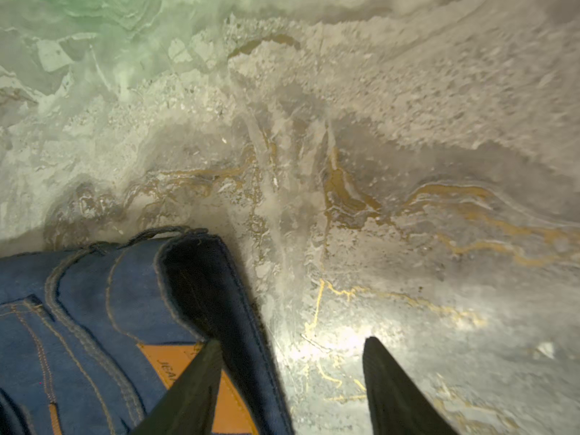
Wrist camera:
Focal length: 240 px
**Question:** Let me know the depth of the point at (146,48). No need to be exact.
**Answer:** 14 cm.

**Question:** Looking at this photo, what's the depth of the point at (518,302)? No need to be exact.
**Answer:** 10 cm.

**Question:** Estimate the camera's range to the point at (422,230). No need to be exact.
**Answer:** 11 cm.

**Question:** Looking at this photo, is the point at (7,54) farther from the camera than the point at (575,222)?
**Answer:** Yes.

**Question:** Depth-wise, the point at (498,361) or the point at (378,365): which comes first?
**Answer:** The point at (378,365).

